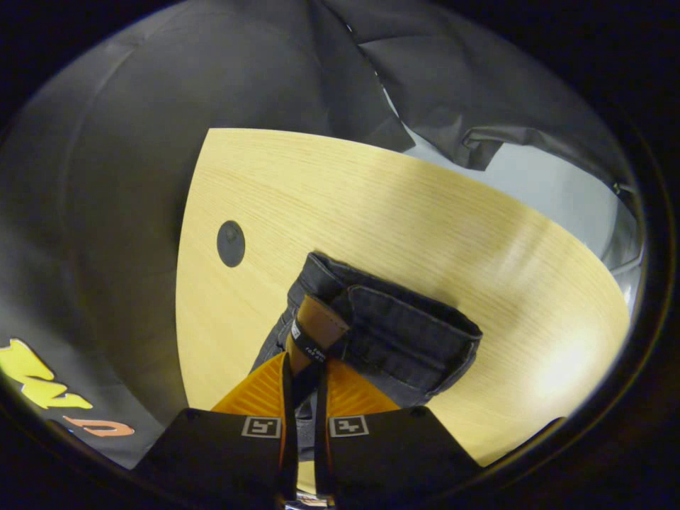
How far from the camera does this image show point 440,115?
0.513 metres

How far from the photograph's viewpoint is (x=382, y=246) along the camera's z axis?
155mm

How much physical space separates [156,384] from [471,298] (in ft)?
2.476

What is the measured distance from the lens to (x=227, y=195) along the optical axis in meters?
0.236

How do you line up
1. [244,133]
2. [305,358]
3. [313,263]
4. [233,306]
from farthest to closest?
[233,306] > [244,133] > [313,263] > [305,358]

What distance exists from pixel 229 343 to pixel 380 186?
11.57 inches

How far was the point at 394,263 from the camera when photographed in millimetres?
152

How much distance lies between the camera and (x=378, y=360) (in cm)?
13.9

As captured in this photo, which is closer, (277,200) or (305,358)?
(305,358)

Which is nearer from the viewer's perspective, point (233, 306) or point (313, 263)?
point (313, 263)

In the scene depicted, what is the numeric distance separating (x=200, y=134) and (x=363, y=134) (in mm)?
401

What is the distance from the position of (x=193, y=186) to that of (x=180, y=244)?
11.6 cm

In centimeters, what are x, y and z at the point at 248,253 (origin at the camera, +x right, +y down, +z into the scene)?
(-9.5, -0.2, 22.6)

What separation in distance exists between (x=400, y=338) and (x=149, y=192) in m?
0.368

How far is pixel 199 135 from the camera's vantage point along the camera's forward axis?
0.251 m

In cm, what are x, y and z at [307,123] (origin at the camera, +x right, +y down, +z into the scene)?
(-5.1, -28.0, 36.2)

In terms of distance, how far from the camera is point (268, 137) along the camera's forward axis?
193 mm

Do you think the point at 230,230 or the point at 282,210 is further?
the point at 230,230

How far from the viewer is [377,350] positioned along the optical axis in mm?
140

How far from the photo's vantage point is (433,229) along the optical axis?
0.136 meters

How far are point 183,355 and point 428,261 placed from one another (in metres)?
0.574

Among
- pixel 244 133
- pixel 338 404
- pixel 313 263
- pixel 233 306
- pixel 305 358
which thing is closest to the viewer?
pixel 338 404

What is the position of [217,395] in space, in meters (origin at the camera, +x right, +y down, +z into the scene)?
(-0.246, 0.343, 0.348)
